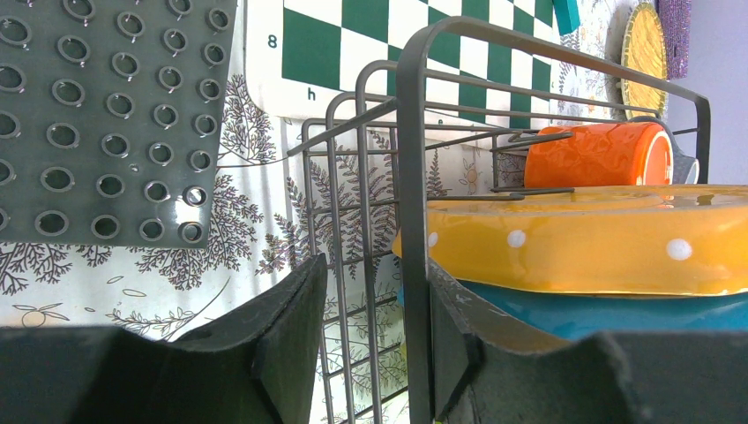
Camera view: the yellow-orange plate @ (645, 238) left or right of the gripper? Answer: right
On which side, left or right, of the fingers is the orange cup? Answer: right
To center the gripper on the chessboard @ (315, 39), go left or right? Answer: left
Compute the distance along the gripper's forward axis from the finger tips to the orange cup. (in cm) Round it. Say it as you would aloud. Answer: thirteen centimetres
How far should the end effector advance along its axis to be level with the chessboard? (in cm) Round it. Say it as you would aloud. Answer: thirteen centimetres
